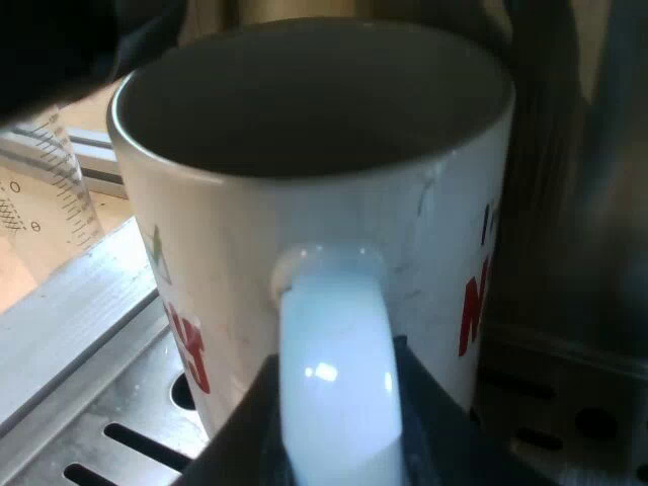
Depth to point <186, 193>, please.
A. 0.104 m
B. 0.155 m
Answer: A.
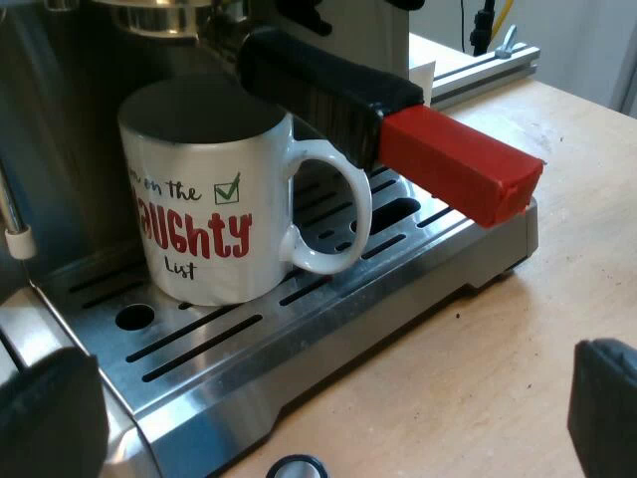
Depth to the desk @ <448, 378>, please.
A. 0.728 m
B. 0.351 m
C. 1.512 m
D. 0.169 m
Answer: B.
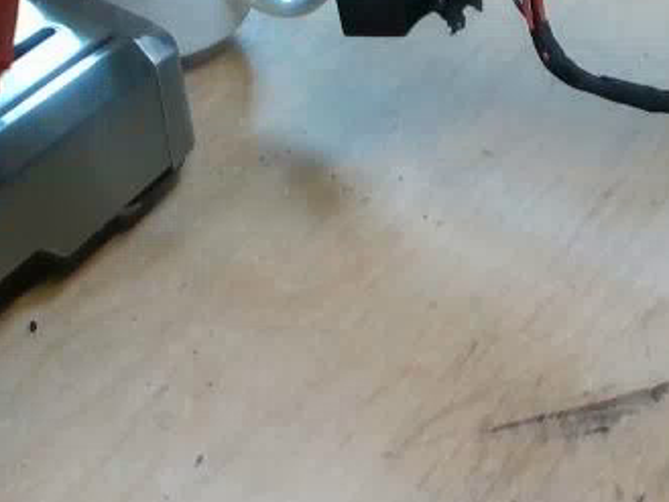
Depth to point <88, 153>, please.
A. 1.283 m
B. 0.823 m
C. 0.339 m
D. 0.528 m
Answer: C.
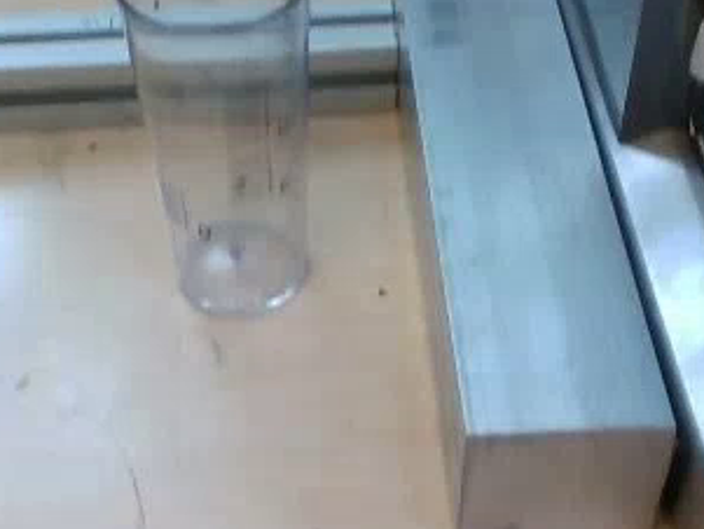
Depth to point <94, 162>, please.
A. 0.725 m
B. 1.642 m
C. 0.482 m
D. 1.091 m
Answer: C.
